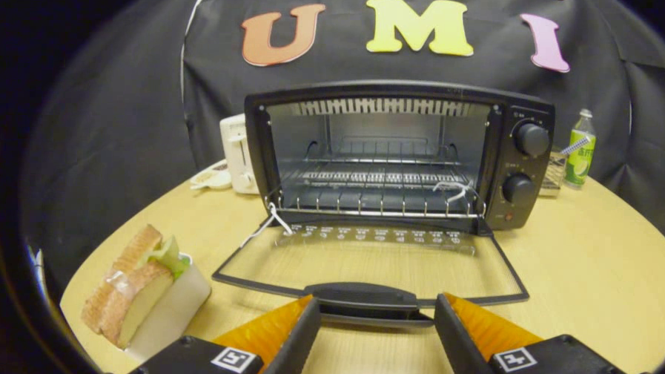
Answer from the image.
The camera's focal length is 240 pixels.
The point at [445, 215] from the point at [455, 222], distance? Measure in centimetres. Reply in plain English.
Answer:
I'd say 2.2 cm.
Work out which of the point at [560, 109] and the point at [455, 222] is closer to the camera. Reply in plain English.
Answer:
Closer: the point at [455, 222]
From the camera, how far is the point at [445, 215]? Measure in centimetres. Reply in plain English.
Answer:
That's 25.6 cm.
